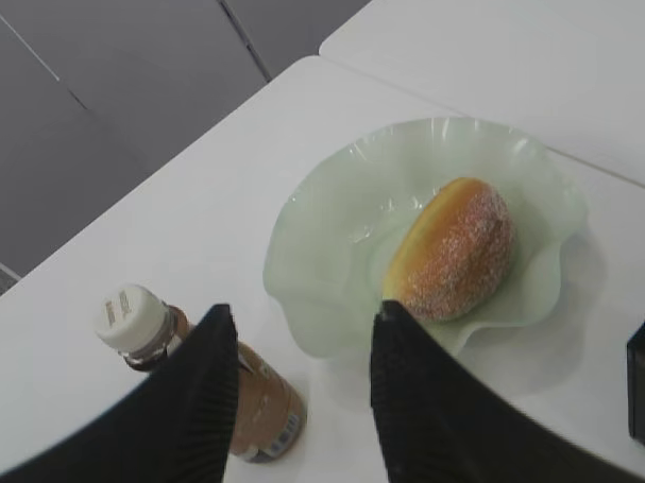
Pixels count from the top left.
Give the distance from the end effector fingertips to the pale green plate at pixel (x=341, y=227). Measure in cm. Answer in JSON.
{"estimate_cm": 31.8}
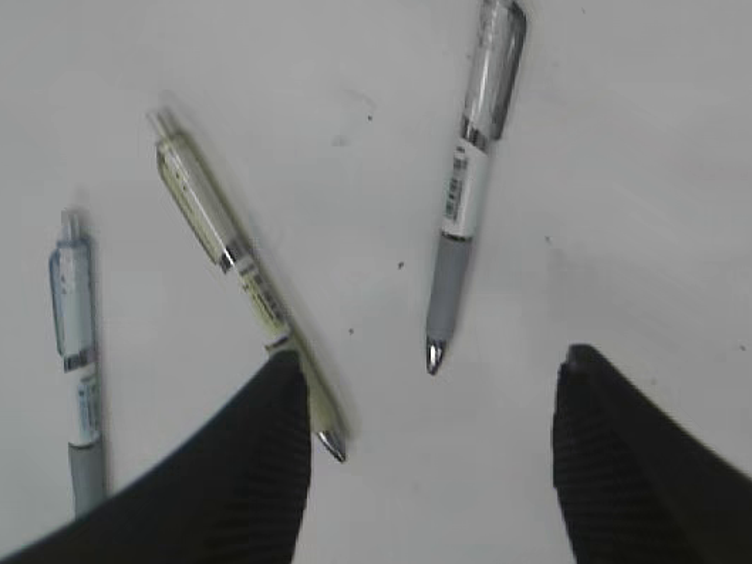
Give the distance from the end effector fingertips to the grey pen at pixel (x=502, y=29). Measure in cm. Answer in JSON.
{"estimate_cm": 14.0}
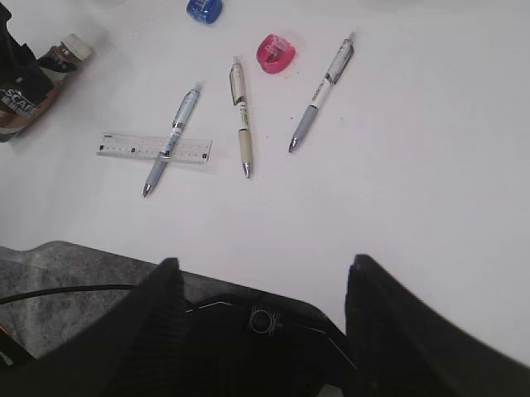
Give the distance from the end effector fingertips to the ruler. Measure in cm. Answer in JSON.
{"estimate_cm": 43.0}
